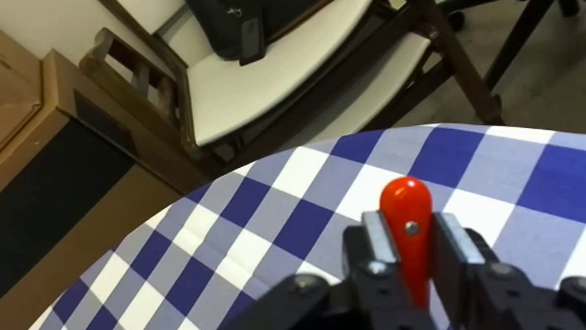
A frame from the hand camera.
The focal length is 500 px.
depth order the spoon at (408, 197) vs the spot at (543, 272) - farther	the spot at (543, 272)
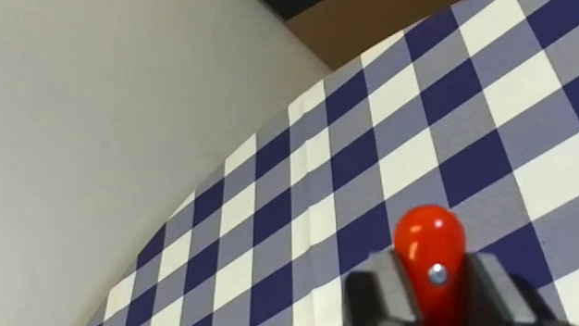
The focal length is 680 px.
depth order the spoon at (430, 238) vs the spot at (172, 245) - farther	the spot at (172, 245)
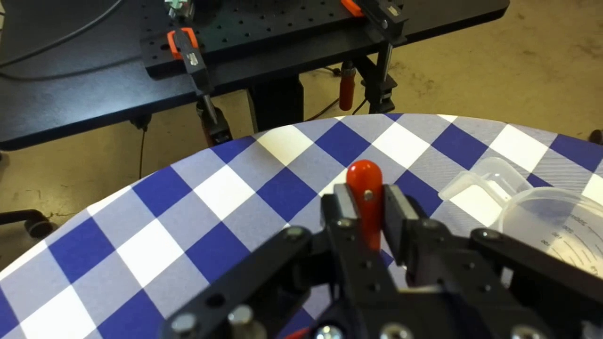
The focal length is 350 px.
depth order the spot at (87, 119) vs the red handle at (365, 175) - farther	the spot at (87, 119)
